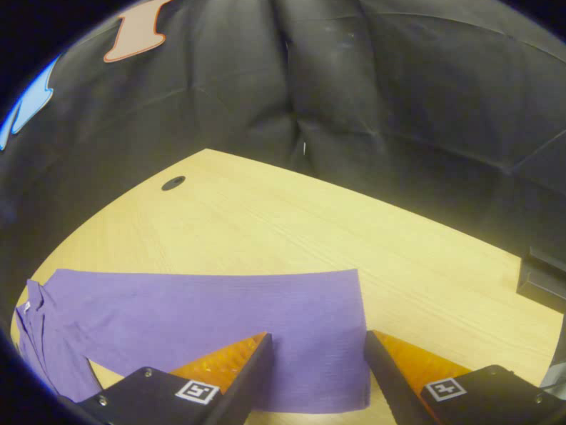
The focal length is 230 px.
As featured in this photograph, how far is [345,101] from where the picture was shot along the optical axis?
43.0 centimetres

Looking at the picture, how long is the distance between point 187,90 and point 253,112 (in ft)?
0.627

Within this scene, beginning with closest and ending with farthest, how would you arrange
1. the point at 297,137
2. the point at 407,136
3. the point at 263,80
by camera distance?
the point at 407,136 < the point at 263,80 < the point at 297,137

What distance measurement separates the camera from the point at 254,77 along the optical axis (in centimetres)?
46.9

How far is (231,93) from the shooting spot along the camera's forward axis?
48.7cm

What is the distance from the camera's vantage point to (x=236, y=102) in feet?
1.671

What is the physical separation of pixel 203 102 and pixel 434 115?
20.29 inches

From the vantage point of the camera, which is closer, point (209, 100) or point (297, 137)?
point (209, 100)

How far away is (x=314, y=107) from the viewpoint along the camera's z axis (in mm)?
493

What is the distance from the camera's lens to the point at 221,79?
45.4 cm

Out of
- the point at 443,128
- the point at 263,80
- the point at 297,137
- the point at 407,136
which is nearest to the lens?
the point at 443,128

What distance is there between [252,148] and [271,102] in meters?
0.154

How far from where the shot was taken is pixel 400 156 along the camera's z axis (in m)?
0.430

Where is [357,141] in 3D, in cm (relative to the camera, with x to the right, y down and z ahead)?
(15.8, -18.5, 47.1)

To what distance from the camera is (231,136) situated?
569 mm

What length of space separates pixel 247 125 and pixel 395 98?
1.206ft

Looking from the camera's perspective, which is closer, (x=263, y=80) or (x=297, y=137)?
(x=263, y=80)

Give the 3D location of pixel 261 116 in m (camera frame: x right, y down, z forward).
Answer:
(-0.065, -0.287, 0.554)

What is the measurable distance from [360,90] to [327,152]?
0.194 meters

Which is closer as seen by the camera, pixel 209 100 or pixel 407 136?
pixel 407 136

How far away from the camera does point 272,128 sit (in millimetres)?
585

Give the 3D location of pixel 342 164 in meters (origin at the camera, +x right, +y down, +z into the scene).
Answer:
(0.140, -0.133, 0.528)

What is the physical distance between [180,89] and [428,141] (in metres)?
0.575
